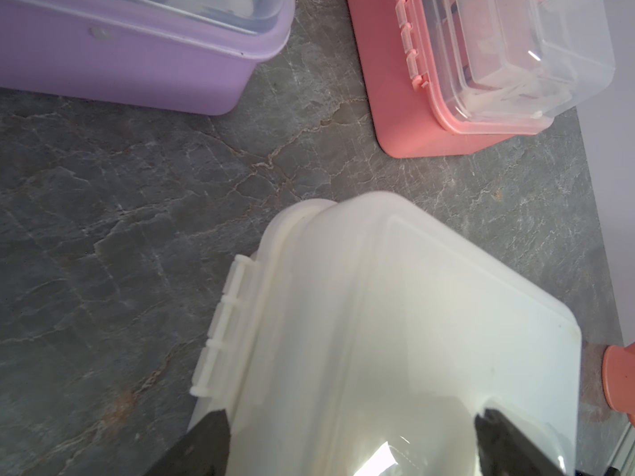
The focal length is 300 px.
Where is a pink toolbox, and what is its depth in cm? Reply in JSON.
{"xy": [478, 66], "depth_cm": 18.9}
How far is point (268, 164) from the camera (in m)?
0.20
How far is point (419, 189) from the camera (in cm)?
28.1
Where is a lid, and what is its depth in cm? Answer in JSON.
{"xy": [517, 53], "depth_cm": 17.1}
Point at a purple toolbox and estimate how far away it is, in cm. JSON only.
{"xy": [159, 51], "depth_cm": 12.3}
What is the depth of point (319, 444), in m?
0.07
